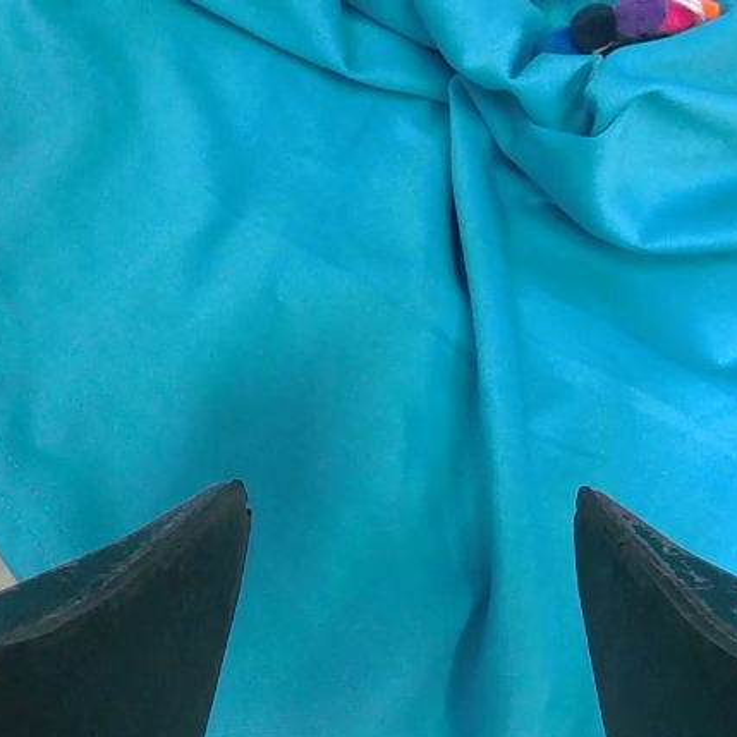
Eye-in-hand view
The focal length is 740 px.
Question: Sideways move to line up with the garment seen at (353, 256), please.
Answer: Roughly 0.027 m to the left for the garment.

Question: The garment is how far from the camera?
Answer: The garment sits about 0.275 m away.

